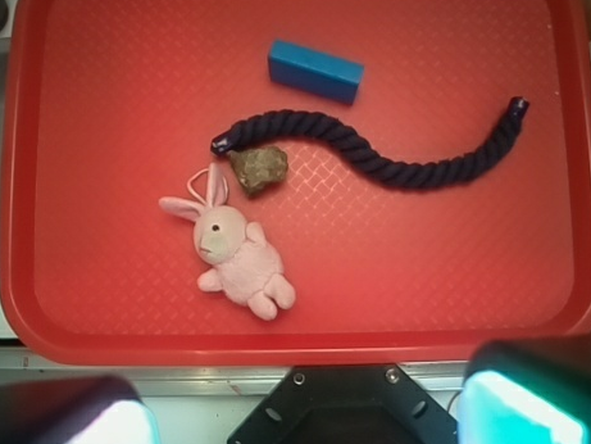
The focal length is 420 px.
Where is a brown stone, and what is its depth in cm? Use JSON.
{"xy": [258, 170], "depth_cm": 26.7}
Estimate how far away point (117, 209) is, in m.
0.284
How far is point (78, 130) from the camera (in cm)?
28.7
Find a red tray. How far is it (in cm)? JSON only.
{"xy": [307, 348], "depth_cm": 26.7}
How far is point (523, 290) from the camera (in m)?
0.288
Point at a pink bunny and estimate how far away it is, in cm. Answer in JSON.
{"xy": [235, 248], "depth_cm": 25.4}
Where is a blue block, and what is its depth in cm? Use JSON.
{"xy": [314, 72], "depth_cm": 26.6}
